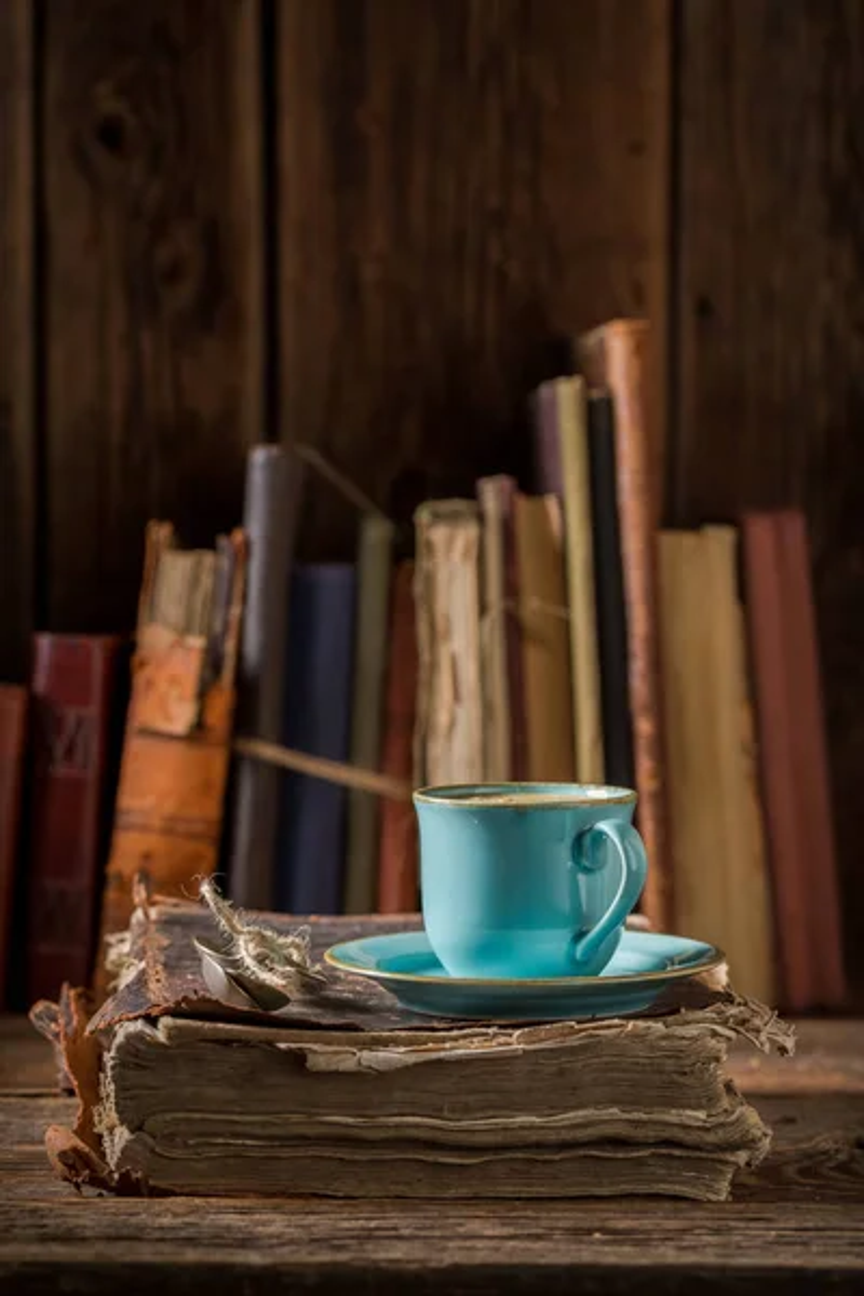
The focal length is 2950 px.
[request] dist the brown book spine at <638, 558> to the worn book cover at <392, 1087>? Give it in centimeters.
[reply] 47.1 cm
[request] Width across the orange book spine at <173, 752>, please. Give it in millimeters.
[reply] 47 mm
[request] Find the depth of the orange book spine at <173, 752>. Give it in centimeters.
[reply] 138.1 cm
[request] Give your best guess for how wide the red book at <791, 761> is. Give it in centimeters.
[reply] 3.2 cm
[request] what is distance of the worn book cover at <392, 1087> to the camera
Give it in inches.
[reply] 38.5 in
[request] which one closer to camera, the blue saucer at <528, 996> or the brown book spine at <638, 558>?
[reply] the blue saucer
